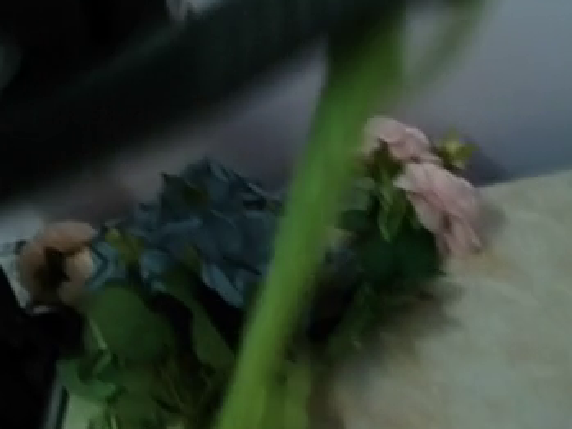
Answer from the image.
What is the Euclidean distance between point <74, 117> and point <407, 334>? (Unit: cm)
Roughly 48.0 cm.
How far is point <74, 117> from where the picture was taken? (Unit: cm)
I'd estimate 9.1 cm.
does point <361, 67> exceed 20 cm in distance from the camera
No.
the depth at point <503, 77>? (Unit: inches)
It's about 26.4 in away.
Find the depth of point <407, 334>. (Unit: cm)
Close to 55.1 cm.
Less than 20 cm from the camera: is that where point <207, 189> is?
No.
